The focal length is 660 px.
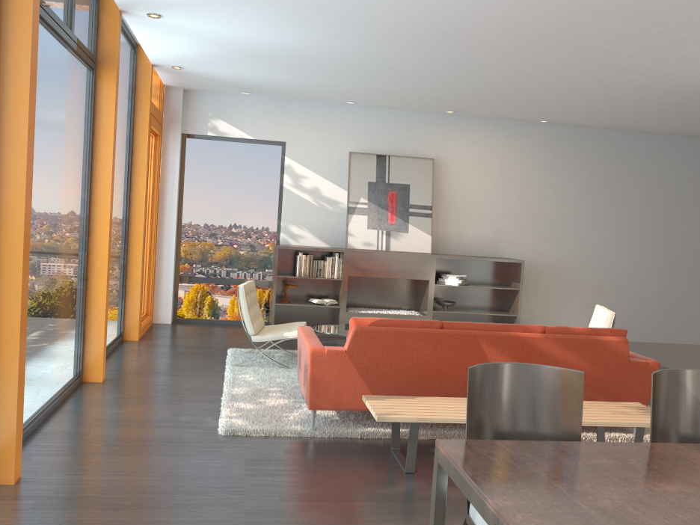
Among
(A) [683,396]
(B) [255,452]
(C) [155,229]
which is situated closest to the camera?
(A) [683,396]

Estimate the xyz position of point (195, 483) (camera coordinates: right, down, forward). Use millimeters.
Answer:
(-855, 1224, 3662)

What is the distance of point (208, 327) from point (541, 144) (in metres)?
5.43

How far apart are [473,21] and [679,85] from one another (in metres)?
2.96

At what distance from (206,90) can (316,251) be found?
2.60m

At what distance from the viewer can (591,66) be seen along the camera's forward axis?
6.36 m

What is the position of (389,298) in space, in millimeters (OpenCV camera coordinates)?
(521, 472, 8816)

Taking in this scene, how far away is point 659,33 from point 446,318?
5.09 meters

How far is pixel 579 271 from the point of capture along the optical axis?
994cm

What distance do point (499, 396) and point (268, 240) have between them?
6863mm

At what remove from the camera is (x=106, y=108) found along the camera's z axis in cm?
552

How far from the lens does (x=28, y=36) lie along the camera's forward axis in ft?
11.0

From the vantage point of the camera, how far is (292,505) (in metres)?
3.46

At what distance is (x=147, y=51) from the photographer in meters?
6.88

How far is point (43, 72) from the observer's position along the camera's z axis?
4188mm

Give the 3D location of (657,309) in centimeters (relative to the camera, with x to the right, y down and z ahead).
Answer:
(469, 71, 1018)

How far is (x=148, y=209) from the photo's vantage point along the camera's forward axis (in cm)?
855

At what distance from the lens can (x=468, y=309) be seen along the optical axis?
30.6 ft

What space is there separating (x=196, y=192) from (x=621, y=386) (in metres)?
6.13

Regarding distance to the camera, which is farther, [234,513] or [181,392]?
[181,392]

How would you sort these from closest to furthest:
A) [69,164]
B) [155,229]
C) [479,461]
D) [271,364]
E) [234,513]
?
[479,461], [234,513], [69,164], [271,364], [155,229]

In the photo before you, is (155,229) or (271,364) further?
(155,229)

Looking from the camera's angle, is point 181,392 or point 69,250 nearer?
point 69,250
